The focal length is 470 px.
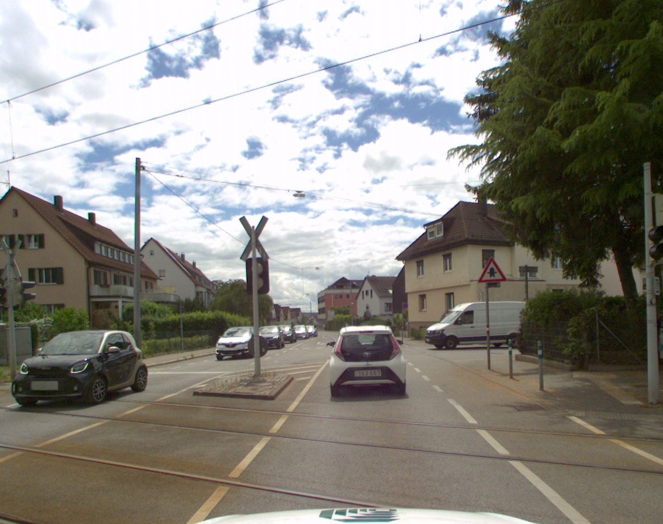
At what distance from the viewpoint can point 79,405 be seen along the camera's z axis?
967cm

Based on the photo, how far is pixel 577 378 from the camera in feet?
33.5

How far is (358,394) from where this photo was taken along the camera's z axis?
32.2 ft

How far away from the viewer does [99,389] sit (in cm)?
985

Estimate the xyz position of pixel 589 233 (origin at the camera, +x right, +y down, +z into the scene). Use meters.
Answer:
(8.05, -0.84, 14.66)

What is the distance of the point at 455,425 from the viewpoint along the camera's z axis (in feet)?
22.3

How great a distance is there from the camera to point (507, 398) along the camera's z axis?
28.8 feet

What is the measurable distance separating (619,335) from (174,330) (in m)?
33.6

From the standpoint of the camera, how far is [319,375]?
44.3 ft

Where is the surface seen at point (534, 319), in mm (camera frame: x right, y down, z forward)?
(6182, 1730, 14049)

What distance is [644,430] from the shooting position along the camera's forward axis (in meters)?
6.05

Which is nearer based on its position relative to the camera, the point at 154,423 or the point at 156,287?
the point at 154,423

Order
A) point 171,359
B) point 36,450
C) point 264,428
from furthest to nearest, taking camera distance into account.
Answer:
point 171,359 → point 264,428 → point 36,450

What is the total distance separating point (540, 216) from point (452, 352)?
1087 cm

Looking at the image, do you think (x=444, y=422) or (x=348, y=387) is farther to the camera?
(x=348, y=387)

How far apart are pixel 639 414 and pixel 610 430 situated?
4.14 ft

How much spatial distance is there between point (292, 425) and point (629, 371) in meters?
8.37

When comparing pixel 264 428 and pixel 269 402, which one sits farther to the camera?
pixel 269 402

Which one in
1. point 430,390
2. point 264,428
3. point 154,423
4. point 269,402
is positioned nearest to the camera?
point 264,428

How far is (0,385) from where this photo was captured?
1390 centimetres

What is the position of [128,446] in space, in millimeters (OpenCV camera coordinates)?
(-2614, 2363, 5994)

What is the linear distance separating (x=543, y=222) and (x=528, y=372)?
387cm

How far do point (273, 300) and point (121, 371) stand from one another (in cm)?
4651
